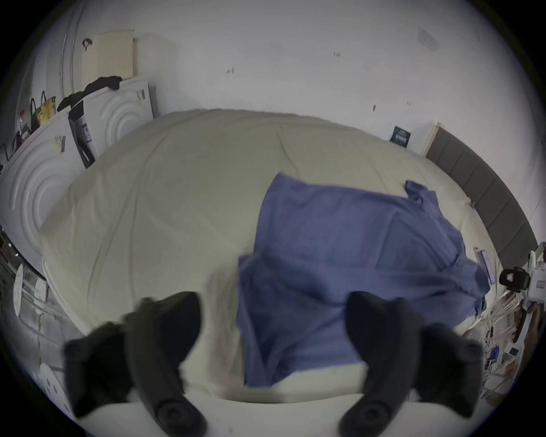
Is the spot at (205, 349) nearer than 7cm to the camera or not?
No
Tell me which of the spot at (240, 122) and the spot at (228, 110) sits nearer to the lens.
The spot at (240, 122)
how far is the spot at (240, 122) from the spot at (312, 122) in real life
38.0cm
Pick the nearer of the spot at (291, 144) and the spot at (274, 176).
The spot at (274, 176)
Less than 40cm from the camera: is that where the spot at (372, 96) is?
No
